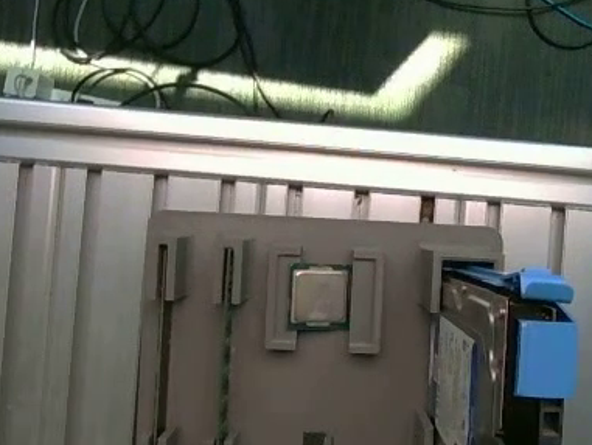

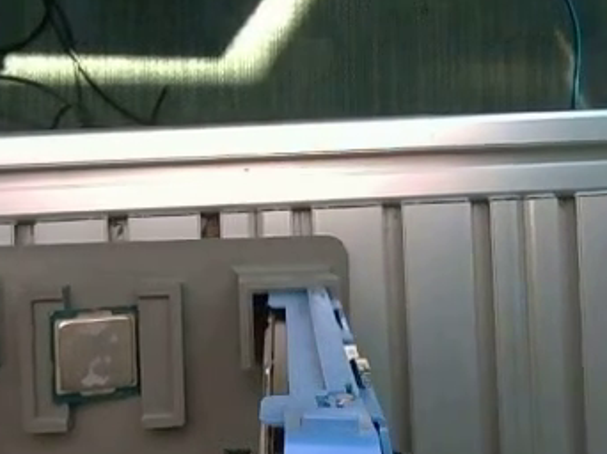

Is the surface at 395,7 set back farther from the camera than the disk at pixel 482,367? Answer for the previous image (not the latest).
Yes.
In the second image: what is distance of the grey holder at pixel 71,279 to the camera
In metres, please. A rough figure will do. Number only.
0.29
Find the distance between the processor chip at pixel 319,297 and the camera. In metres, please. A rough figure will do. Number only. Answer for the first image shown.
0.35
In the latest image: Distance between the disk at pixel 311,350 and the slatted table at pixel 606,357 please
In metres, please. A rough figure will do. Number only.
0.20
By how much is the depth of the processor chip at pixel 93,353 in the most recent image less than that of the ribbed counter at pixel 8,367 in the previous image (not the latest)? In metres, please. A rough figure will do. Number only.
0.10
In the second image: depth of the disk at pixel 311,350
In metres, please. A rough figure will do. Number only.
0.18
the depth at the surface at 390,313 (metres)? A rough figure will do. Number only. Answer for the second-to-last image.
0.35
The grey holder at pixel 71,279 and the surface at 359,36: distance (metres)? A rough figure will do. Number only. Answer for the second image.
0.95
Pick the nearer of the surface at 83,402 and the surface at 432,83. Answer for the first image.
surface at 83,402
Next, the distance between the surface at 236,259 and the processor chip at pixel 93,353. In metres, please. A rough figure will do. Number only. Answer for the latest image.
0.07
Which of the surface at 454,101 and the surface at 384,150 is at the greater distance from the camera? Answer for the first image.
surface at 454,101
